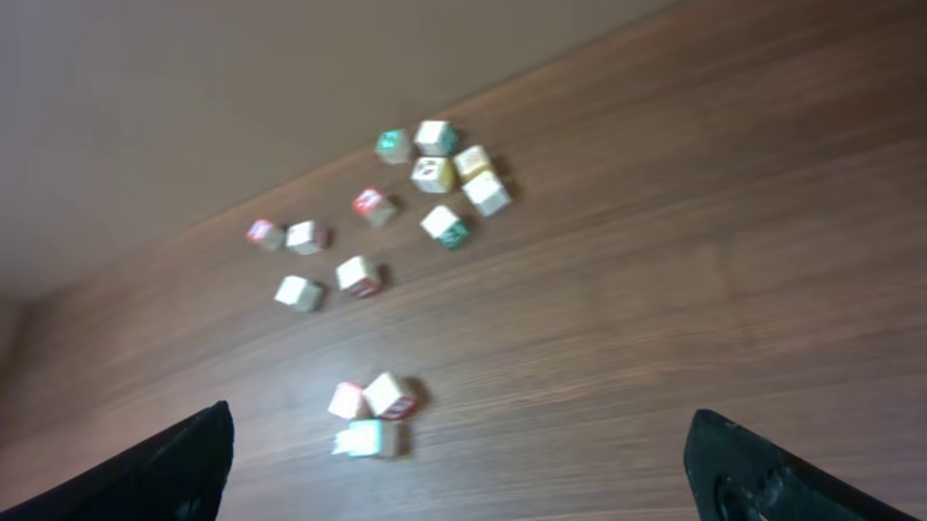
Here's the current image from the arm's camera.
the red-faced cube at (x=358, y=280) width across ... 4.3 cm
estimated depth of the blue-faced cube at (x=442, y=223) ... 48.5 cm
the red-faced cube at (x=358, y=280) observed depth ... 50.1 cm
